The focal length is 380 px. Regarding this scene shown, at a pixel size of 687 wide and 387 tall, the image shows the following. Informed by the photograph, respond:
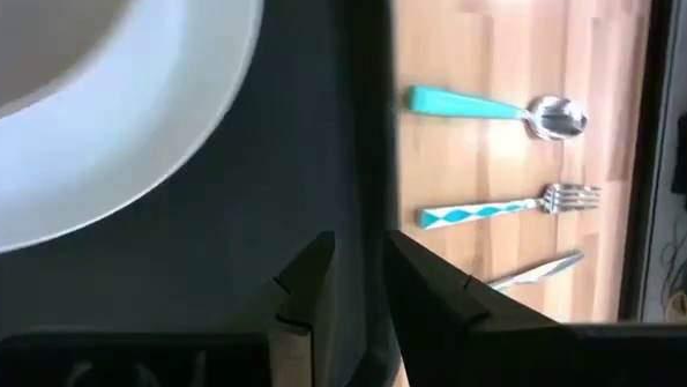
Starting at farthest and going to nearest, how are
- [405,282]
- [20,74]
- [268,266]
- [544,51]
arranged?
[544,51]
[268,266]
[20,74]
[405,282]

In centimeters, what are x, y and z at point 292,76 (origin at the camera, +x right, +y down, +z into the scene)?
(-3.1, -7.2, 22.9)

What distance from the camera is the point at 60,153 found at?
16.7 centimetres

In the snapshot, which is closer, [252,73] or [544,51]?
[252,73]

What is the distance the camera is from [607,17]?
37.2cm

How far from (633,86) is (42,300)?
1.780 feet

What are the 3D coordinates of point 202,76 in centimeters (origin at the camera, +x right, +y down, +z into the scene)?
(-7.3, -6.1, 19.1)

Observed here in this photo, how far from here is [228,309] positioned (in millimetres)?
230

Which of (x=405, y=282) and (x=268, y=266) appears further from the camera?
(x=268, y=266)

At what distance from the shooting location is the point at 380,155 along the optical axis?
10.51 inches

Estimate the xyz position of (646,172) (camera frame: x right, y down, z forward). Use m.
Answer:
(0.340, -0.023, 0.427)

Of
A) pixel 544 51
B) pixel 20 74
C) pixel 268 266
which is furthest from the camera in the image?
pixel 544 51

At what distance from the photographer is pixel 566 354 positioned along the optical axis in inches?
1.55

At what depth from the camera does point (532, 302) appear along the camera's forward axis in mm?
378

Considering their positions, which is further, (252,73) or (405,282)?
(252,73)

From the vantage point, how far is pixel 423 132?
0.285 metres

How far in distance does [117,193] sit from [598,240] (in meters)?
0.459

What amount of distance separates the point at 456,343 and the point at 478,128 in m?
0.276

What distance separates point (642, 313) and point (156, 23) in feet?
1.874

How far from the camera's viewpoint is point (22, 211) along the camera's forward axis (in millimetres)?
165

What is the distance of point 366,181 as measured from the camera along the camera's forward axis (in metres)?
0.265

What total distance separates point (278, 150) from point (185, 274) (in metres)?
0.091

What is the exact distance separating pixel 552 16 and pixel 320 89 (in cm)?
24.3
